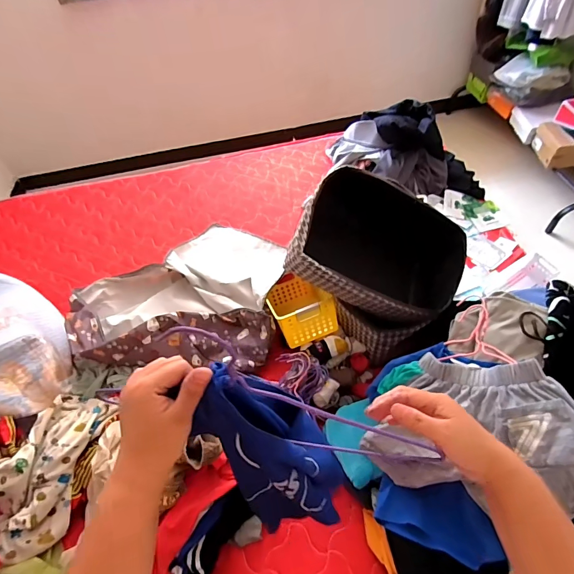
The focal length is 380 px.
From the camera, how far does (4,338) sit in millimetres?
1072

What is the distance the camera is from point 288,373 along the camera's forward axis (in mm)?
1010

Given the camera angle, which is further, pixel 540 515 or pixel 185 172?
pixel 185 172

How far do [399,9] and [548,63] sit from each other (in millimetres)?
829

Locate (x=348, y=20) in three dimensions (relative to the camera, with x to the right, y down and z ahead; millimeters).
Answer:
(355, -1494, 2226)

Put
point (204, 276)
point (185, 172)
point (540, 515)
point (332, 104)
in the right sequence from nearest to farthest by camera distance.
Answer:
point (540, 515), point (204, 276), point (185, 172), point (332, 104)

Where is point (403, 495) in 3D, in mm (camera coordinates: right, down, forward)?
(247, 442, 761)

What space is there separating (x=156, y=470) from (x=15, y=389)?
967mm

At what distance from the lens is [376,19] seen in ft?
7.25

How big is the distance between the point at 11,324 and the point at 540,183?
7.708 ft

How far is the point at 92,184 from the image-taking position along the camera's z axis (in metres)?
1.78

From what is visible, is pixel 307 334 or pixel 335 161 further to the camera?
pixel 335 161

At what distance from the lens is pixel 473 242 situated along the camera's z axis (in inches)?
52.47

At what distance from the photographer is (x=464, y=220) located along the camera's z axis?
138.3cm

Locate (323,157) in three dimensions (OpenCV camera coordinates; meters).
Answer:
(0.170, -0.577, 1.738)

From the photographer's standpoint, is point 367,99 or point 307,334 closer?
point 307,334

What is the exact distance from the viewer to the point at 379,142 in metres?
1.49

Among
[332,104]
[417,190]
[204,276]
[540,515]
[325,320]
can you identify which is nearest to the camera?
[540,515]

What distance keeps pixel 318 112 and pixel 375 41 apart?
0.49 metres

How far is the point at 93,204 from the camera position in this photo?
166.4 centimetres

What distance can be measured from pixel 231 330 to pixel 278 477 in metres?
0.76

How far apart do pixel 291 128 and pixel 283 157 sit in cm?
90.3

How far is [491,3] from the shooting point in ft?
6.62
